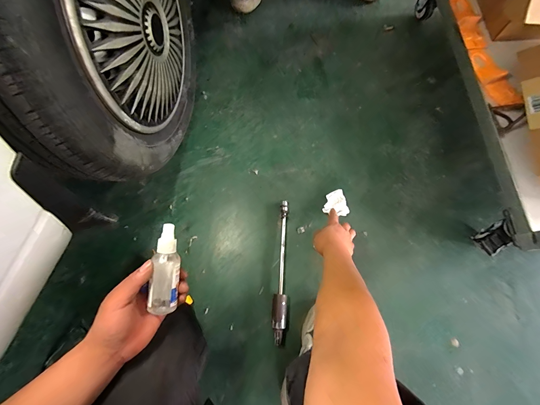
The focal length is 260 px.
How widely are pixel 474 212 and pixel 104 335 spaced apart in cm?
91.5

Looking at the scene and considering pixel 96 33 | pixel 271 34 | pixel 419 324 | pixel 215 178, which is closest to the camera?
pixel 96 33

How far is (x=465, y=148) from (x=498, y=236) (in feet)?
0.93

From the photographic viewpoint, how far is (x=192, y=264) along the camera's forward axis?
28.68 inches

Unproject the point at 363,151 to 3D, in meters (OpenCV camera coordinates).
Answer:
(0.294, -0.160, 0.816)

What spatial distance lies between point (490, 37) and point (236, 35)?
0.79 m

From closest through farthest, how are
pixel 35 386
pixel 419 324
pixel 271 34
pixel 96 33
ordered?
1. pixel 35 386
2. pixel 96 33
3. pixel 419 324
4. pixel 271 34

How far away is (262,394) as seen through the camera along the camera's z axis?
64.4 cm

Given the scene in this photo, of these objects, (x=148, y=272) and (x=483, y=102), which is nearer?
(x=148, y=272)

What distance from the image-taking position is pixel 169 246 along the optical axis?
1.280 feet

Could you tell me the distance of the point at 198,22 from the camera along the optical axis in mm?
965

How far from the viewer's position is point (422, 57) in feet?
2.92

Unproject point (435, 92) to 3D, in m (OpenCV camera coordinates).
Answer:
(0.543, -0.361, 0.857)

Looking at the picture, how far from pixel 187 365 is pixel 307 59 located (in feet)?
3.11

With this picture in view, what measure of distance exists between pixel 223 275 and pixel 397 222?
0.52 meters

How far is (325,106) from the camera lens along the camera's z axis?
0.86 m

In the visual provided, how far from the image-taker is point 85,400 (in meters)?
0.34

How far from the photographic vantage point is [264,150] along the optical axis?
0.83 m

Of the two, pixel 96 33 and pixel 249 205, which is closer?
pixel 96 33

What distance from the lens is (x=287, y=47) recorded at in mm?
927

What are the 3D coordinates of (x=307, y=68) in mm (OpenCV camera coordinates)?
(130, -467, 908)

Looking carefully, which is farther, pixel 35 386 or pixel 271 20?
pixel 271 20

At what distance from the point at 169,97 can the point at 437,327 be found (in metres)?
0.89
